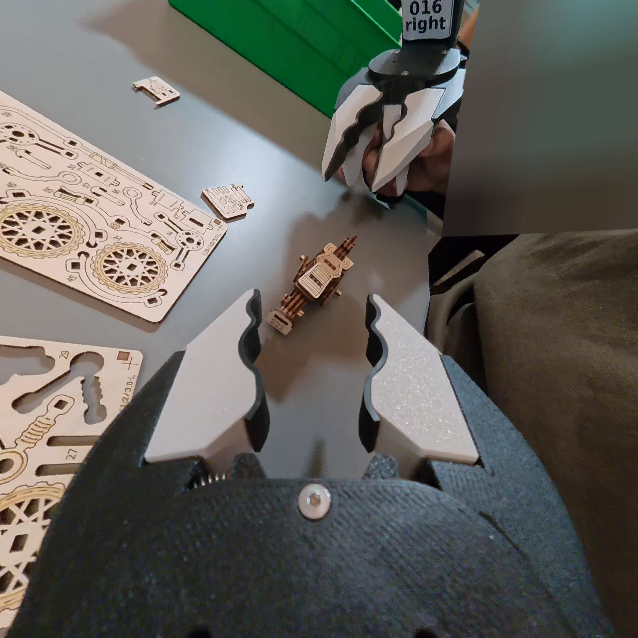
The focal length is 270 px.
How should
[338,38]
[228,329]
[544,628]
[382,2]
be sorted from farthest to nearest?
[382,2] > [338,38] > [228,329] > [544,628]

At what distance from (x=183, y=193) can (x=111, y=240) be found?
64mm

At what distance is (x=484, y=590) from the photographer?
4.0 cm

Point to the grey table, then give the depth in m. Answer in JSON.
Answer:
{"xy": [242, 145], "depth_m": 0.244}

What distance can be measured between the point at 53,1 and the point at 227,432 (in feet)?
1.160

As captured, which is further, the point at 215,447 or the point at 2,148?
the point at 2,148

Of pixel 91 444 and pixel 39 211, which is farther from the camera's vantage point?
pixel 39 211

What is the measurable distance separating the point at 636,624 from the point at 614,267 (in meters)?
0.173

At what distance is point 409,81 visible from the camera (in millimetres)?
212

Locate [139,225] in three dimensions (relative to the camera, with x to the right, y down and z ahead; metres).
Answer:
(-0.107, -0.056, 0.159)

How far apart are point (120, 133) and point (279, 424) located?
0.727ft

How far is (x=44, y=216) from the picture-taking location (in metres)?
0.135

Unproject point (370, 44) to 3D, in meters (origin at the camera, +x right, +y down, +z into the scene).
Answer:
(0.056, -0.300, 0.292)

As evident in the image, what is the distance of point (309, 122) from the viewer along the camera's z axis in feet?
1.081

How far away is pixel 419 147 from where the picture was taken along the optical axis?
0.621 feet

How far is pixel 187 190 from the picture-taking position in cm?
19.1

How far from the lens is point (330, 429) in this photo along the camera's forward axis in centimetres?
16.5

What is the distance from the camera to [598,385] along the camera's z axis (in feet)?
0.454
